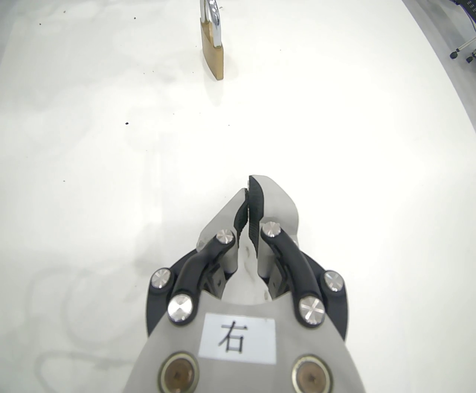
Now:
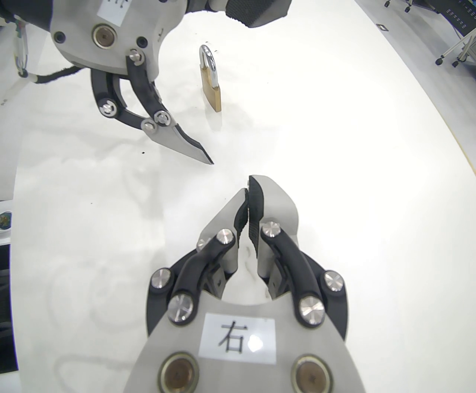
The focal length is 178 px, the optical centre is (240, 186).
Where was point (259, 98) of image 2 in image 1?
[269, 67]
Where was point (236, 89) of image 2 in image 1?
[242, 55]
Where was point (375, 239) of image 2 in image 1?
[386, 240]
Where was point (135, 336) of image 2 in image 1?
[114, 333]
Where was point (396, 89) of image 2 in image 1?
[422, 74]
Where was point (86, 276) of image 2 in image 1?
[60, 264]
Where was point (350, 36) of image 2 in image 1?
[375, 8]
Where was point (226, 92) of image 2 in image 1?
[230, 57]
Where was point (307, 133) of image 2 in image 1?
[322, 114]
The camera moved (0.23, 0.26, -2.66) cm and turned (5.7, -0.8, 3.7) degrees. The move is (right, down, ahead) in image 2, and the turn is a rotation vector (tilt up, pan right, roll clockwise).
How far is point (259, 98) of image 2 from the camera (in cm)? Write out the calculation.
Same point in image 1: (269, 67)
Lens distortion: small
Corrected for the turn = (269, 67) rotated by (-5.7, 0.8, -3.7) degrees = (263, 89)
Disparity in y = 89 - 98 = -9 px, too small to triangulate
Depth ≈ 23.4 cm
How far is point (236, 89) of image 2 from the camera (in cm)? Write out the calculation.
Same point in image 1: (242, 55)
Lens distortion: small
Corrected for the turn = (242, 55) rotated by (-5.7, 0.8, -3.7) degrees = (237, 81)
Disparity in y = 81 - 89 = -8 px, too small to triangulate
Depth ≈ 23.6 cm
